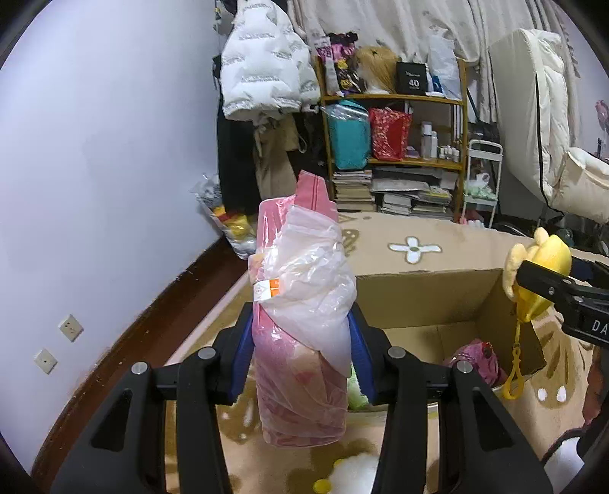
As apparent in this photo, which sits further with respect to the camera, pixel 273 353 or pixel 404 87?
pixel 404 87

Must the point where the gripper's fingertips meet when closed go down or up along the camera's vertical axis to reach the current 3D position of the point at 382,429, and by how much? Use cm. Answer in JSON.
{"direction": "down", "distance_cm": 17.3}

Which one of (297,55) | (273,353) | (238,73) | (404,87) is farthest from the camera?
(404,87)

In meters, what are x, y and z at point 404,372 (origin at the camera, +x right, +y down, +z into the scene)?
(0.034, 0.041, 0.064)

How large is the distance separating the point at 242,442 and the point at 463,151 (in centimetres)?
125.1

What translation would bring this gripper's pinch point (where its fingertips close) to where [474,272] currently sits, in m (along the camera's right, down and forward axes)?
(0.204, -0.006, 0.092)

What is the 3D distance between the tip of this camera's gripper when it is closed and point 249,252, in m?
1.138

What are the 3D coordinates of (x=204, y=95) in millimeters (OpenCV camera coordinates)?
(-518, -820, 985)

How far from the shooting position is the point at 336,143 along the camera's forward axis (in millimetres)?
1003

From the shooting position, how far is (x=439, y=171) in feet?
3.310

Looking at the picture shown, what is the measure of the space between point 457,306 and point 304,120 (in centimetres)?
115.8

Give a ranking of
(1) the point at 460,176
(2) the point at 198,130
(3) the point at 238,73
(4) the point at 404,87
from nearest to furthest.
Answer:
(3) the point at 238,73 → (4) the point at 404,87 → (1) the point at 460,176 → (2) the point at 198,130

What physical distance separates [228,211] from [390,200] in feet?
2.654

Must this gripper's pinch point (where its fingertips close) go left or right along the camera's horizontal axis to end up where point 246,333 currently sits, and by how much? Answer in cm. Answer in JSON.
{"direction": "left", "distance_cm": 2.3}

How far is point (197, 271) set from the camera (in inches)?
45.63

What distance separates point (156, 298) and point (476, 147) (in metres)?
1.663

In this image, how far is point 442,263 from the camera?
392 millimetres

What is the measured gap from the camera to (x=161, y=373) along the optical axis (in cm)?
6.4

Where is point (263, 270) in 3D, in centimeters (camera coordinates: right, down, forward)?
(-1.6, 1.0, 10.0)

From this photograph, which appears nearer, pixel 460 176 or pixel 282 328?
pixel 282 328

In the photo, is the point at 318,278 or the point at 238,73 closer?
the point at 318,278

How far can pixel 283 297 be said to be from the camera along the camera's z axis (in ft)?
0.310

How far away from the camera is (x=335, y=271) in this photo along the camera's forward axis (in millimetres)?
97

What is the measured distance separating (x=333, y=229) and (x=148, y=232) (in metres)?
1.043

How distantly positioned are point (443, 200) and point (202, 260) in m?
1.314

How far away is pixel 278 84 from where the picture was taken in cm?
67.7

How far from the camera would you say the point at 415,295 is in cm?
25.4
